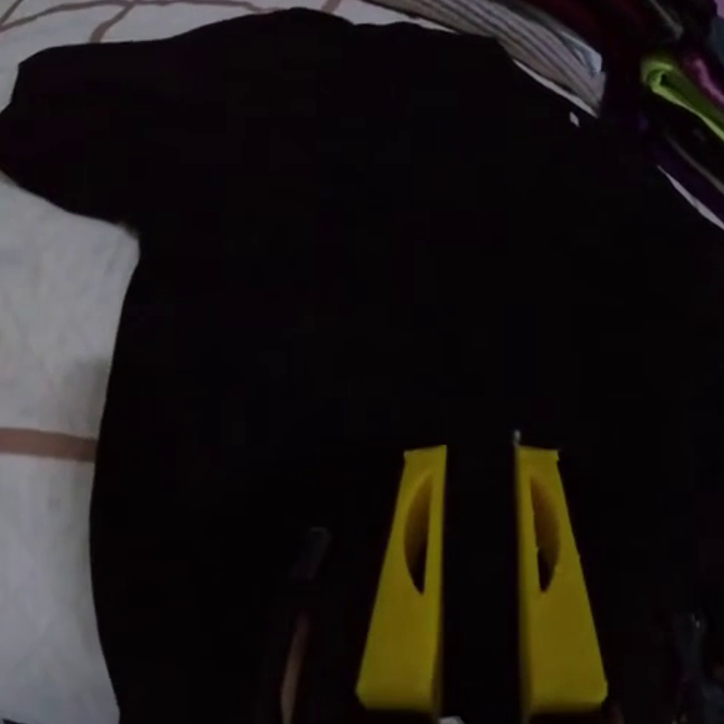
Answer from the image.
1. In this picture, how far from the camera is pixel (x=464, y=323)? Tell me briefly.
Seen from the camera, pixel (x=464, y=323) lies at a depth of 246 mm.
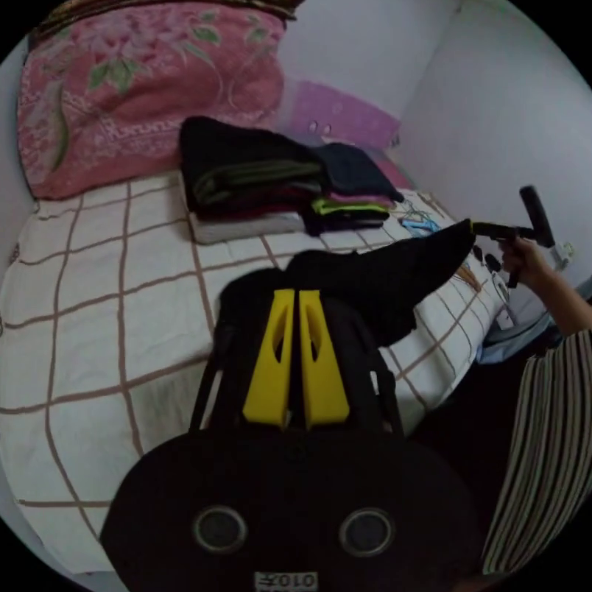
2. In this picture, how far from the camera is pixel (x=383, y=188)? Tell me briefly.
Seen from the camera, pixel (x=383, y=188) lies at a depth of 568 mm.
